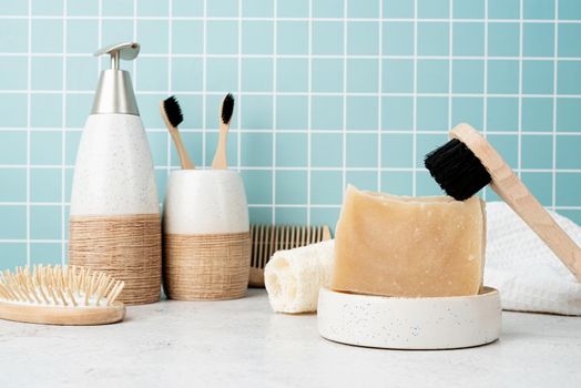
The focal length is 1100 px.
The real-world width of the white soap dispenser is close to 6.7 cm.
Measured along its longest side, the speckled ceramic dish @ (410, 320) is about 11.9 cm.
Measured along its longest side, the white soap dispenser is about 20.5 cm.
The real width of the ceramic toothbrush holder is roughly 7.1 cm.
Of the two, the white soap dispenser and the speckled ceramic dish @ (410, 320), the one nearest the camera is the speckled ceramic dish.
